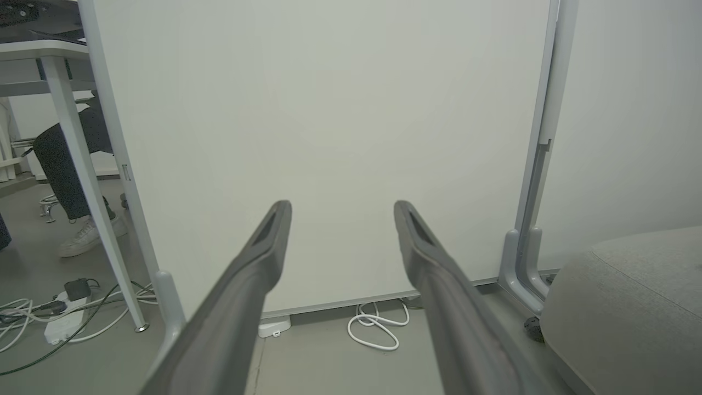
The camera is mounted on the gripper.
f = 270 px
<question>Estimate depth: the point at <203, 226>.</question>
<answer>Approximately 0.626 m.</answer>
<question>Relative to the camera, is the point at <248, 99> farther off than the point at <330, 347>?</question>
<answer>No.</answer>
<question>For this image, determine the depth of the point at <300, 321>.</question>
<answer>Approximately 0.793 m.</answer>
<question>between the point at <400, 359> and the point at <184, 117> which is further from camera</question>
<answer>The point at <400, 359>.</answer>
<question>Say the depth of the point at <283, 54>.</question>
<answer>Approximately 0.540 m.</answer>
